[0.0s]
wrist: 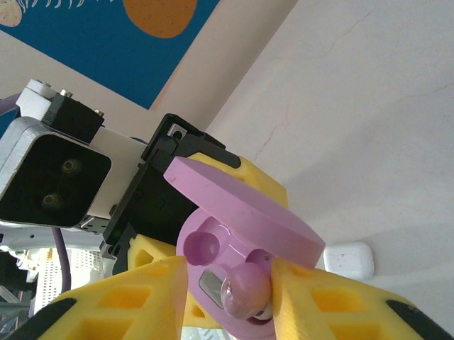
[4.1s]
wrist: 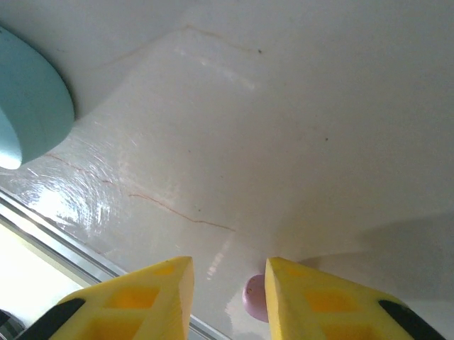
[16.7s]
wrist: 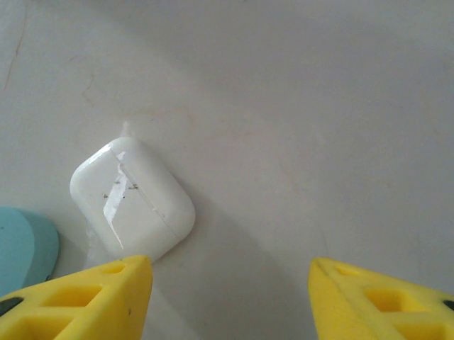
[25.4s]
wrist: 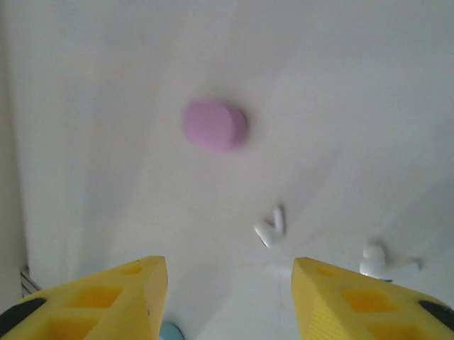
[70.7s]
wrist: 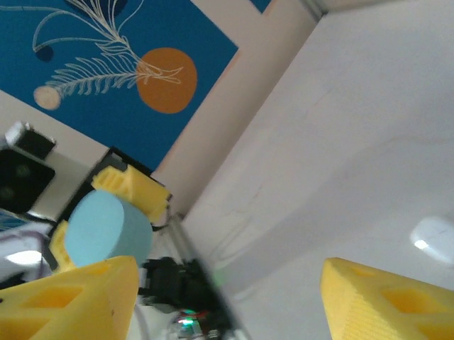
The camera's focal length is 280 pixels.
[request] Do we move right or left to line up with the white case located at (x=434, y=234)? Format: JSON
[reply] {"result": "right"}
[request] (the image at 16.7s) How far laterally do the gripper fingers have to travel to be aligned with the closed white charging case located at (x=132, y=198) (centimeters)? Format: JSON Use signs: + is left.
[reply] {"left_cm": 4.5}
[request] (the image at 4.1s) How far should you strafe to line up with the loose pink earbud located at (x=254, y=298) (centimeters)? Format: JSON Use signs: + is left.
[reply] {"left_cm": -0.9}
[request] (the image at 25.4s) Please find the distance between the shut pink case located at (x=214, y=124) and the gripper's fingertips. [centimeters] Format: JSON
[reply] {"result_cm": 15.2}
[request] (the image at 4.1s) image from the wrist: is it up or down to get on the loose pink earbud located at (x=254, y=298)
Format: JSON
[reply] {"result": "down"}
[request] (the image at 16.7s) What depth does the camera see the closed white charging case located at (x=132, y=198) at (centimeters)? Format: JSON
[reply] {"result_cm": 12.8}
